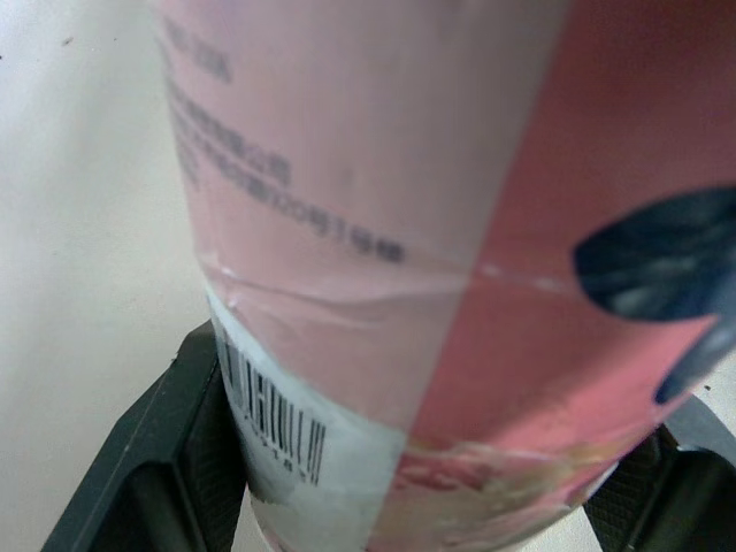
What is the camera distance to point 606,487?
0.232 feet

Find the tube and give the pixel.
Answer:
[460,229]

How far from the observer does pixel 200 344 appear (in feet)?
0.235

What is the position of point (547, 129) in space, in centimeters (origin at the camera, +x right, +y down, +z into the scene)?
(1.7, -1.4, 4.2)

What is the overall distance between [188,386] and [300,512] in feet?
0.079

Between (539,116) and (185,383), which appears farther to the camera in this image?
(185,383)

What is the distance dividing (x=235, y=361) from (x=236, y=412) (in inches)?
0.43

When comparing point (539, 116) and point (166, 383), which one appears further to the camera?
point (166, 383)

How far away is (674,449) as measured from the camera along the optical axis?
0.059m

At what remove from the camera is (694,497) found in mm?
61

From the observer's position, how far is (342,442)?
0.175 ft

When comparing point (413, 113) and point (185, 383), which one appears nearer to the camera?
point (413, 113)

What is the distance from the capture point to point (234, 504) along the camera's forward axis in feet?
0.243

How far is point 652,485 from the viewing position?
0.062m

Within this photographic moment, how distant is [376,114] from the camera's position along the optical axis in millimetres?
42

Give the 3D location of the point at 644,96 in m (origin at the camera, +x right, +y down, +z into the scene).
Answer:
(0.026, -0.017, 0.042)

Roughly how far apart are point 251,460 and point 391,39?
5.9 cm

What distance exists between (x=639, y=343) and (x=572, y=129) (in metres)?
0.028
